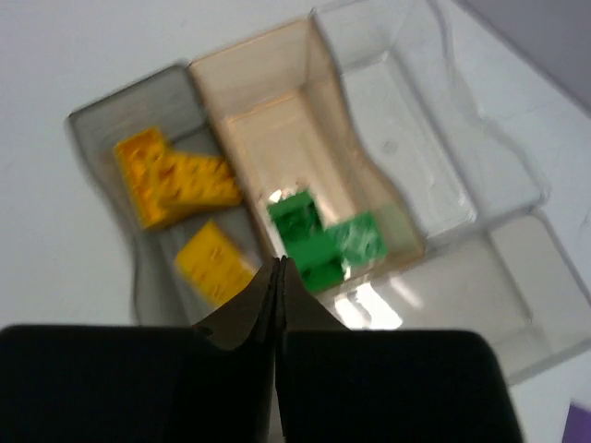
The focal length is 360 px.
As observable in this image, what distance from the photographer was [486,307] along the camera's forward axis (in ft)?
0.820

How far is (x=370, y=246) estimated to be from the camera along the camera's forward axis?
223mm

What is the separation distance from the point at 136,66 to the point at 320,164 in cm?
16.8

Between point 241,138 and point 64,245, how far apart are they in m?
0.152

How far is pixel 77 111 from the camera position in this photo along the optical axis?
20.8cm

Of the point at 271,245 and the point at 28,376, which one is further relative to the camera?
the point at 271,245

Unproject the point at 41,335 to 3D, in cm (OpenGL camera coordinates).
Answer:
(-2.4, -1.0, -3.3)

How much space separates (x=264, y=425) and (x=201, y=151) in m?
0.223

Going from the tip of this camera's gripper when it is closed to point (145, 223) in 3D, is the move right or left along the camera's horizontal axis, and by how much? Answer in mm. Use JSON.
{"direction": "left", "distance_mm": 92}

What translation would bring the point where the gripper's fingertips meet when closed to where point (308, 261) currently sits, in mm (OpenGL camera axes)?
(14, -4, -63)

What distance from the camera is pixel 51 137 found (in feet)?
0.908

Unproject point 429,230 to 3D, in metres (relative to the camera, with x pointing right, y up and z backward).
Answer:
(0.096, -0.002, -0.259)

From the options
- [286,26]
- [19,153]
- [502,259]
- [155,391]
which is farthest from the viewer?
[19,153]

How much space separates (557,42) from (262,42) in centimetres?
21.2

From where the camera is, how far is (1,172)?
0.894 feet

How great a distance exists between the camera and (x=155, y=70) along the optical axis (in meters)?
0.285

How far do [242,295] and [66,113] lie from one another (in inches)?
10.46

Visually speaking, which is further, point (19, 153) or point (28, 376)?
point (19, 153)

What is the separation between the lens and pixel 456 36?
28.5 cm

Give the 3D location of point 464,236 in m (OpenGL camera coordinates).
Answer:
(0.121, -0.007, -0.258)

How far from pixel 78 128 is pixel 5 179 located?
0.110 m

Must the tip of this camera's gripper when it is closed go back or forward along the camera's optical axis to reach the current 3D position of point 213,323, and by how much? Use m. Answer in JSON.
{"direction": "back", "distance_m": 0.068}

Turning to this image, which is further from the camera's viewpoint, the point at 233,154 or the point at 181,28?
the point at 181,28

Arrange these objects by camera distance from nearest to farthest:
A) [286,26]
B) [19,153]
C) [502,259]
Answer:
[286,26] < [502,259] < [19,153]

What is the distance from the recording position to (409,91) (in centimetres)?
27.6

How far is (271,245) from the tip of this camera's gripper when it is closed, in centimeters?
7.3

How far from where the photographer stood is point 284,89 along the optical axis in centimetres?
27.5
